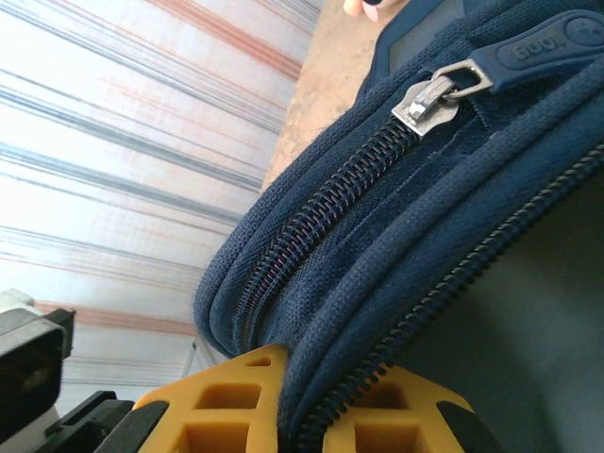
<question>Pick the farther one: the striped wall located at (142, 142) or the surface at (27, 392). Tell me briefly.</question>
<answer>The striped wall located at (142, 142) is the farther one.</answer>
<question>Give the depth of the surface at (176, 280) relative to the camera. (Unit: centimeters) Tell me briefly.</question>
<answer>Maybe 67 centimetres.</answer>
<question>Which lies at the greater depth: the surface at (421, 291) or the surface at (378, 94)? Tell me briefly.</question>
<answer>It would be the surface at (378, 94).</answer>
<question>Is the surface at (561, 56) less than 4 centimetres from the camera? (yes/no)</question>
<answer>No</answer>
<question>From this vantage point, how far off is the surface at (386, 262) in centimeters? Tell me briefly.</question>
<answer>6 centimetres, roughly.</answer>
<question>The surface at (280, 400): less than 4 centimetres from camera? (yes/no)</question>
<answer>No</answer>
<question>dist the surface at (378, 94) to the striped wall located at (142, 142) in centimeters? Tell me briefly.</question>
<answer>That's roughly 59 centimetres.</answer>
